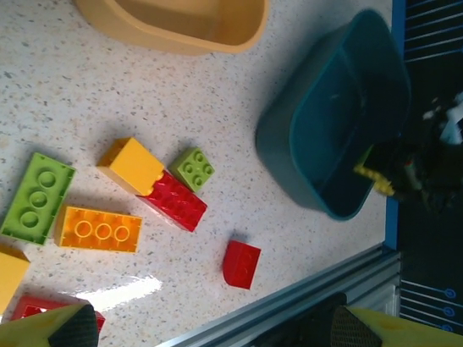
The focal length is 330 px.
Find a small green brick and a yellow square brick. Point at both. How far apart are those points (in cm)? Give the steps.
Small green brick: pixel (46, 179), depth ≈ 24.7 cm
Yellow square brick: pixel (128, 163), depth ≈ 26.1 cm
Offset in the image plane ≈ 5.9 cm
Depth offset = 26.1 - 24.7 = 1.4 cm
Straight-line distance = √(offset in the image plane² + depth offset²) = √(5.9² + 1.4²) = 6.1 cm
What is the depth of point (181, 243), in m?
0.34
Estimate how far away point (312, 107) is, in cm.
44.2
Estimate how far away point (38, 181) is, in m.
0.24
